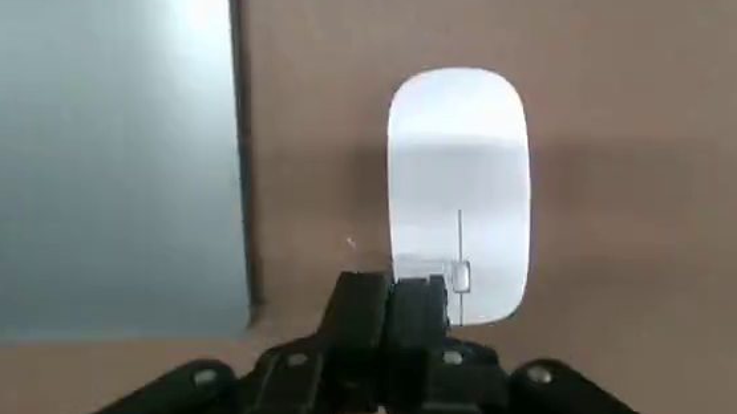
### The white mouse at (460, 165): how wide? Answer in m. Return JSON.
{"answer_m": 0.059}

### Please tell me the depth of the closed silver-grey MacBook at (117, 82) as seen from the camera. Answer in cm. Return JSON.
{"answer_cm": 21.6}

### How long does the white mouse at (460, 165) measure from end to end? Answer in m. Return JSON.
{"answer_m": 0.110}

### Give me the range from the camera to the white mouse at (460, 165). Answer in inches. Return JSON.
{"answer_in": 8.4}

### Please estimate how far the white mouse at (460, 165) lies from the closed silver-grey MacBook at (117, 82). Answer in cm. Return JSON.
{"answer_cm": 14.9}

